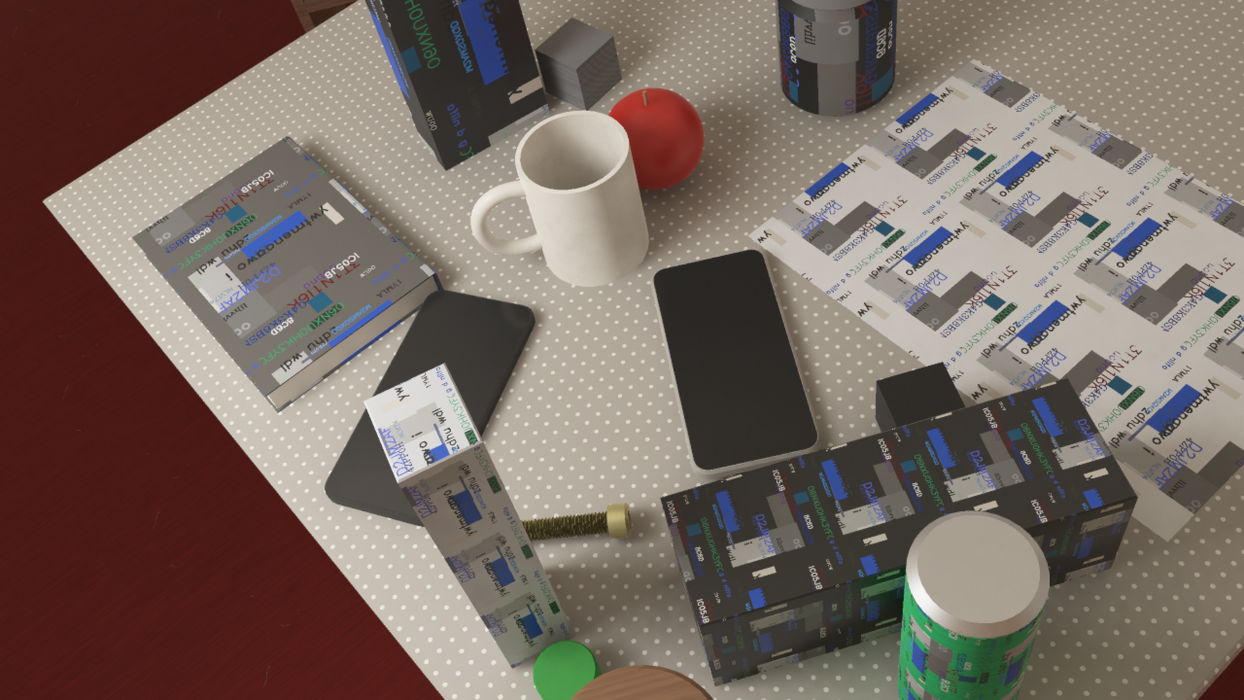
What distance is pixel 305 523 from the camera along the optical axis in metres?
0.68

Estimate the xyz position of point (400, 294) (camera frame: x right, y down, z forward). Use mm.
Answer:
(-136, -34, 741)

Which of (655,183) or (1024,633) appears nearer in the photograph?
(1024,633)

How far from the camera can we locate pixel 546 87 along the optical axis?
852mm

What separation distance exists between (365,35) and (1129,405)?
24.14 inches

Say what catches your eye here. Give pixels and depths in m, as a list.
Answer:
- cylinder (564,670): 0.581 m
- book (287,270): 0.768 m

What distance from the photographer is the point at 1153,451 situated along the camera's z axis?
0.62 meters

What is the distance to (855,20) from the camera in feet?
2.39

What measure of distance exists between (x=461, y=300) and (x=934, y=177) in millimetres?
305

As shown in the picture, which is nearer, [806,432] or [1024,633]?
[1024,633]

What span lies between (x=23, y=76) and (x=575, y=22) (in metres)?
1.71

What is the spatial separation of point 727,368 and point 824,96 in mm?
211

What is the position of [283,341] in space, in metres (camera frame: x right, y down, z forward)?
(-0.206, -0.005, 0.733)

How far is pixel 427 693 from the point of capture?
4.446 feet

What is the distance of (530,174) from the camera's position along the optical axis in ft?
2.37

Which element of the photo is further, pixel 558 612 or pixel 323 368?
pixel 323 368

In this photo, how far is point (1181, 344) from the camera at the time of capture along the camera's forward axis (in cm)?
65.6

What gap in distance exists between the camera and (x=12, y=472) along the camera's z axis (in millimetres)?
1634
